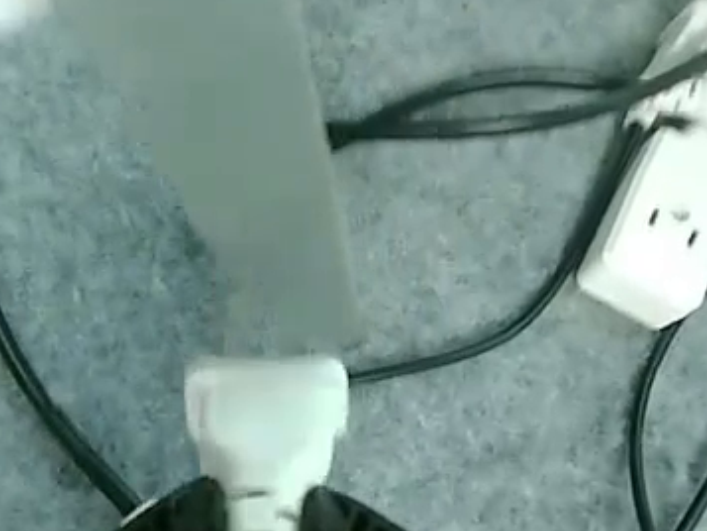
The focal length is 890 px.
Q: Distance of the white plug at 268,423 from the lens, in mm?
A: Maybe 129 millimeters.
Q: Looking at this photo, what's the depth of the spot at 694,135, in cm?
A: Roughly 25.7 centimeters.
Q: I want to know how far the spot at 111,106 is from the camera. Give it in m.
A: That's 0.246 meters.
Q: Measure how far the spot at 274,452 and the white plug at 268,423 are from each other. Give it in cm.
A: Estimated: 0.5 centimeters.
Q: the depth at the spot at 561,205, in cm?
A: That's 25.9 centimeters.
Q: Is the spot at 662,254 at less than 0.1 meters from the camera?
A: no
